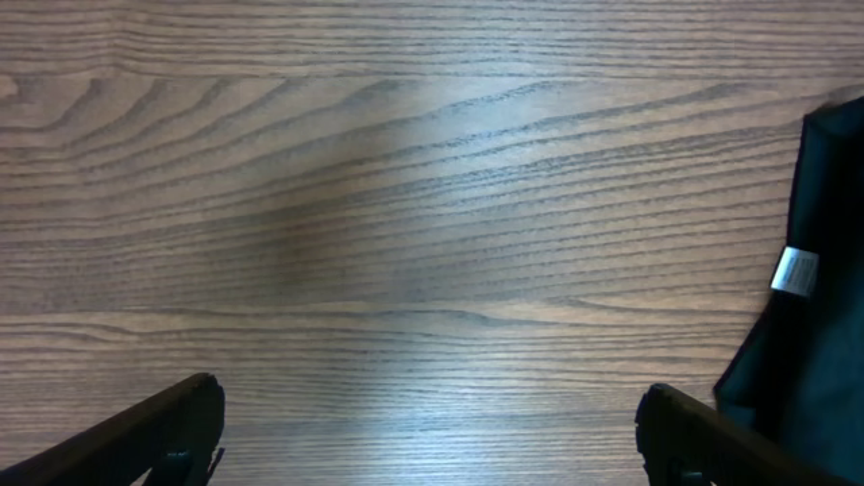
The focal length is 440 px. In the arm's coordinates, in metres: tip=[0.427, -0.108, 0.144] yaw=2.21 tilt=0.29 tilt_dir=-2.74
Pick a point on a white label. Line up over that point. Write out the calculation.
White label: at (793, 281)
Spot straight below the gripper: (412, 258)
Offset right in the picture ≈ 0.226 m
Offset up in the picture ≈ -0.015 m
Picture right, in the arm's axes = (cos(yaw), sin(yaw)) = (cos(2.21), sin(2.21)) = (-0.597, 0.803)
Picture up, in the arm's axes = (-sin(yaw), cos(yaw)) = (-0.803, -0.597)
Move = offset right * picture right + offset up * picture up = 0.226 * (-0.597, 0.803) + (-0.015) * (-0.803, -0.597) = (-0.123, 0.190) m
Target = tip + move = (0.427, -0.108) + (-0.123, 0.190) = (0.304, 0.082) m
Length of the move = sqrt((-0.123)^2 + 0.190^2) = 0.226 m
Already lined up (within 0.02 m)? 0.226 >= 0.02, so no
